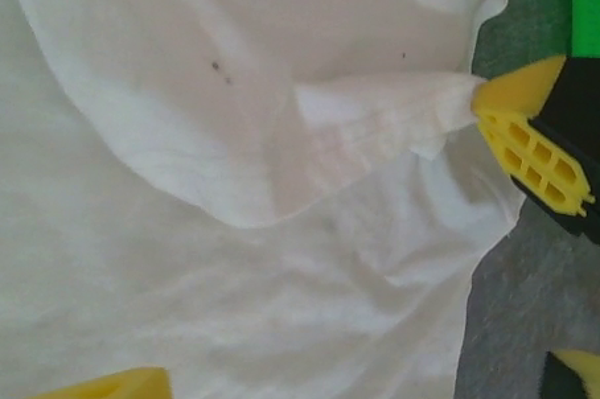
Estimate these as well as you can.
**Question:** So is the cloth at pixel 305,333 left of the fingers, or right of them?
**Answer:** left

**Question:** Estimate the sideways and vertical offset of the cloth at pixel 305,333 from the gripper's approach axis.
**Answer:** 2.1 centimeters left; 8.2 centimeters down

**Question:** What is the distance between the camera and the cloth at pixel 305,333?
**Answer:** 22.3 centimeters

